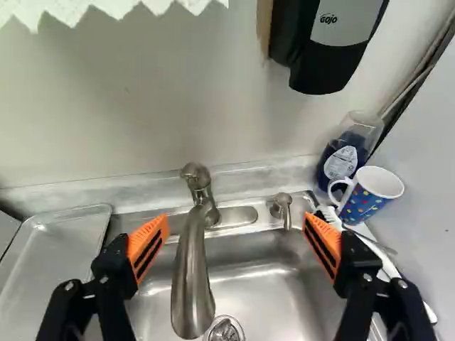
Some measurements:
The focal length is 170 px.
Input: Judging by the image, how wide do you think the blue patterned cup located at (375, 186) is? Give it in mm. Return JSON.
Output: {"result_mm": 95}
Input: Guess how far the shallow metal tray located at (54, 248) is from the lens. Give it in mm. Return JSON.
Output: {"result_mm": 417}
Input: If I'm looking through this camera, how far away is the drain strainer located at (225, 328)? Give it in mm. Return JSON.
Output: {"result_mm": 469}
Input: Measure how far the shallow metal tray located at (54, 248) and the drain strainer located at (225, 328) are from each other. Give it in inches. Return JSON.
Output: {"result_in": 20}
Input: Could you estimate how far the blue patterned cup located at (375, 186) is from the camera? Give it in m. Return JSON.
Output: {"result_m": 0.35}
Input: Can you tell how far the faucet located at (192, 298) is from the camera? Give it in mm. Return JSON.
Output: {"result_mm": 182}
